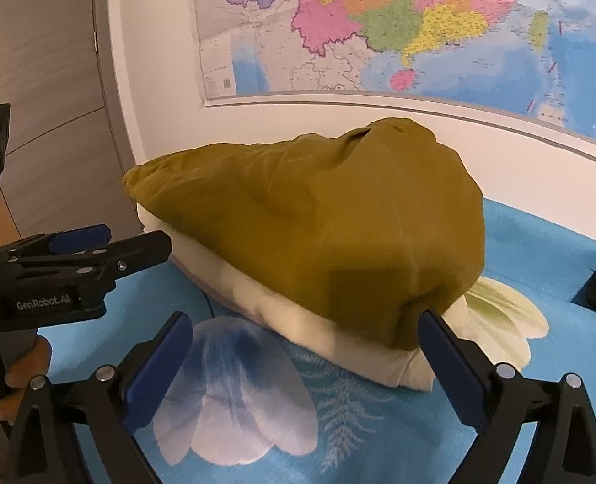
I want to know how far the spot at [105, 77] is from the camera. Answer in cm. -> 83.6cm.
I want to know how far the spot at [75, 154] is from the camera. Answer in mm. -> 906mm.
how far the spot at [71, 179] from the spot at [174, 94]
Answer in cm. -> 74.1cm.
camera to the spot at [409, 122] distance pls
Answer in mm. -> 278mm.
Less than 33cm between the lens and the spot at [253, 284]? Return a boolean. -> True
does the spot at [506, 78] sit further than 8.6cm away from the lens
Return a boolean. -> True
